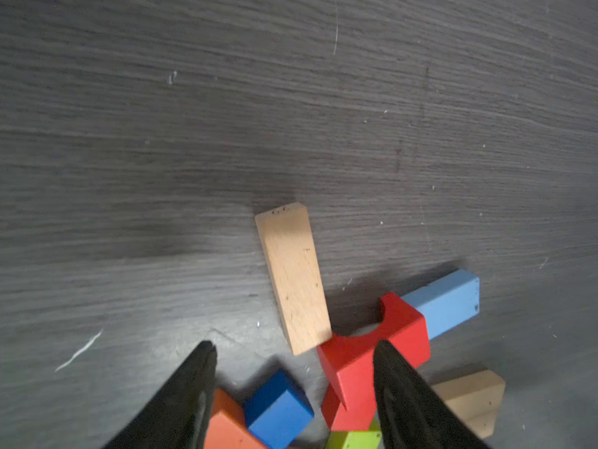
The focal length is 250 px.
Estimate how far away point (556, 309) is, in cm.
24.8
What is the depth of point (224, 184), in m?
0.125
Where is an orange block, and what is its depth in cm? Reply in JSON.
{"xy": [228, 435], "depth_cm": 13.4}
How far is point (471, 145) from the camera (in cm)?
17.5
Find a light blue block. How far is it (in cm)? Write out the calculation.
Location: (448, 301)
Edge pixels: (436, 280), (459, 323)
Span in pixels = √((459 − 436)² + (323 − 280)²) = 49 px
Real span ≈ 3.2 cm
Depth = focal length × real span ÷ span in pixels = 250 × 3.2 ÷ 49 = 16.3 cm
